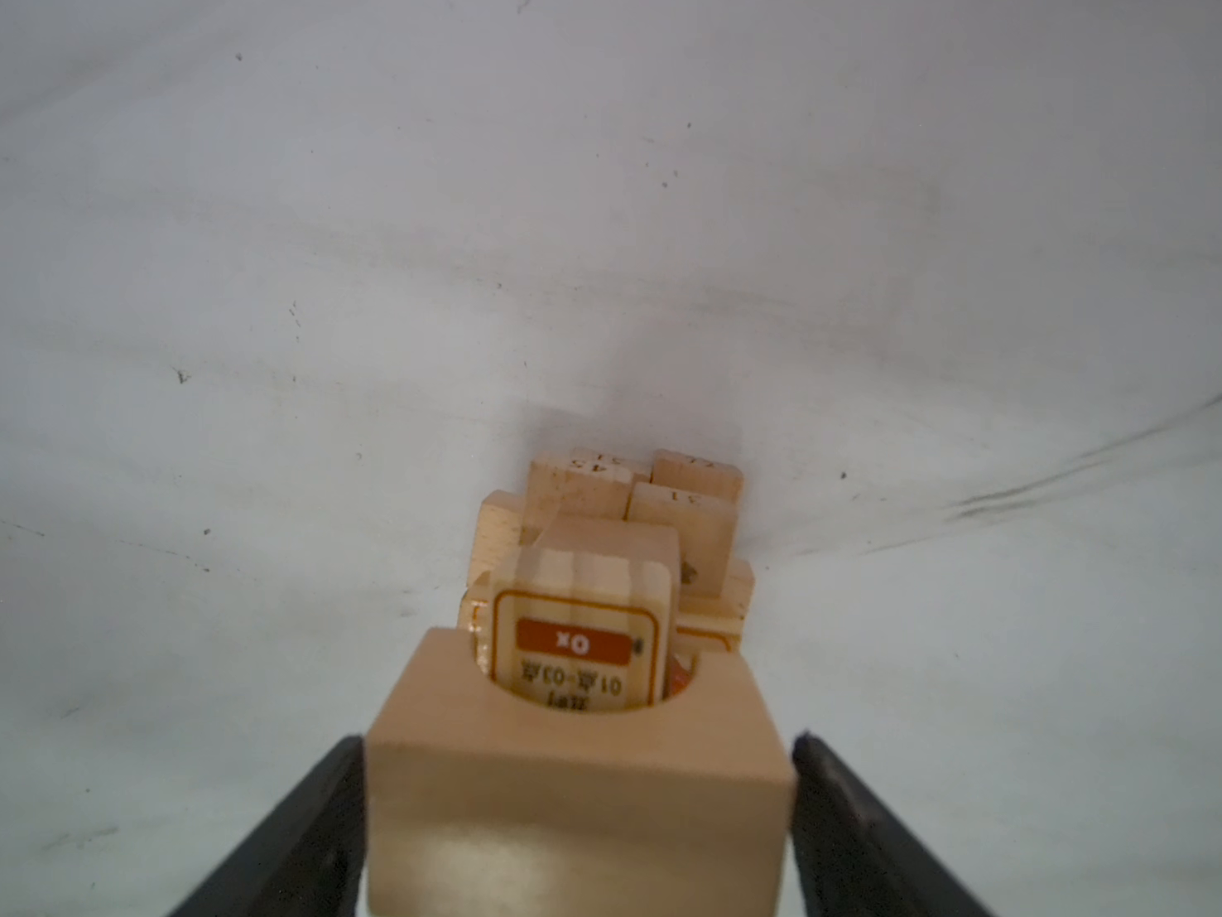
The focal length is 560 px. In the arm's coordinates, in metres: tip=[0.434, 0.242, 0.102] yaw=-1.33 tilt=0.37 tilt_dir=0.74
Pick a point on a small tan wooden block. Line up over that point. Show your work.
Small tan wooden block: pixel (577, 847)
Where the gripper would land: (571, 769)
Gap right in the picture ≈ 0.004 m
Gap up in the picture ≈ 0.000 m
Picture right, in the arm's axes = (cos(yaw), sin(yaw)) = (cos(-1.33), sin(-1.33)) = (0.238, -0.971)
Picture up, in the arm's axes = (-sin(yaw), cos(yaw)) = (0.971, 0.238)
Move = gap right × picture right + gap up × picture up = 0.004 × (0.238, -0.971) + 0.000 × (0.971, 0.238) = (0.001, -0.004) m
Goal = tip + move = (0.434, 0.242) + (0.001, -0.004) = (0.435, 0.238) m
Length of the move = √(0.001² + (-0.004)²) = 0.004 m
Lined up before the move (within 0.02 m)? 0.004 < 0.02, so yes
